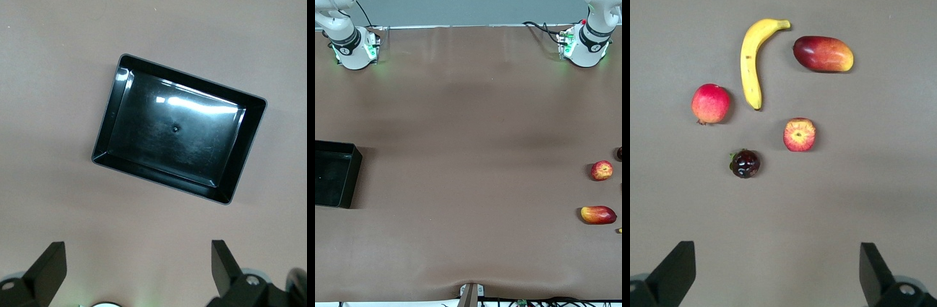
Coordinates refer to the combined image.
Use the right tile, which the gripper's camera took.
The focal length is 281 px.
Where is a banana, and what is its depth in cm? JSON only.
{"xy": [753, 61], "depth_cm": 56.9}
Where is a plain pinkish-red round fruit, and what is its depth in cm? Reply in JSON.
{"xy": [711, 104], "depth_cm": 55.0}
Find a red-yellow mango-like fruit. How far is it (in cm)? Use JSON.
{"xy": [823, 53], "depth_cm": 54.0}
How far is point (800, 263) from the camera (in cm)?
65.8
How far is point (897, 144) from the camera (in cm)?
60.9
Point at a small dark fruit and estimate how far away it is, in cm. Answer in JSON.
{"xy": [746, 162], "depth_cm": 58.2}
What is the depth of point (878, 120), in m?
0.60
